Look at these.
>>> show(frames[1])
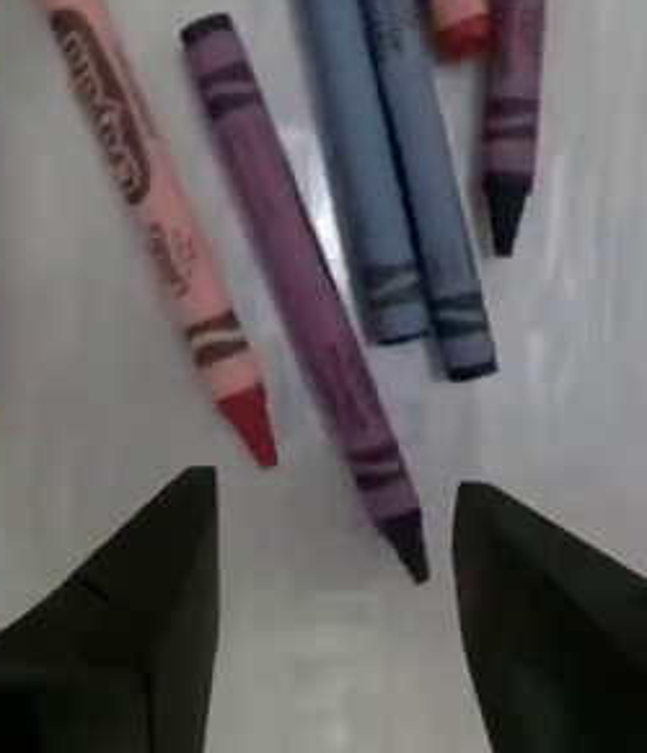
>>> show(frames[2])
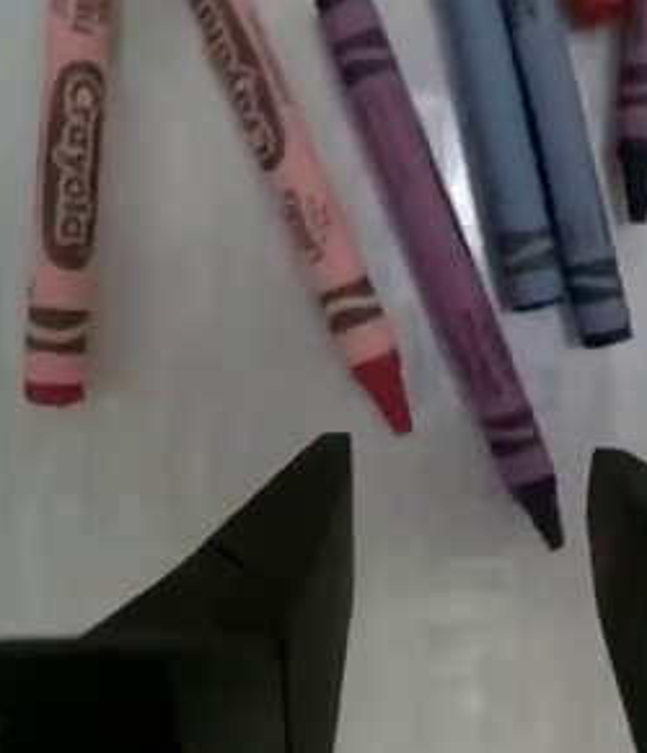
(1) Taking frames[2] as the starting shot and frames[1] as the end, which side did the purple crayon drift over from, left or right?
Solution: right
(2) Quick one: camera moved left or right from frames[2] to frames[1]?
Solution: right
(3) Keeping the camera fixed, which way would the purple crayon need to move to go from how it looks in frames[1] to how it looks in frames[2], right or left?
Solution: right
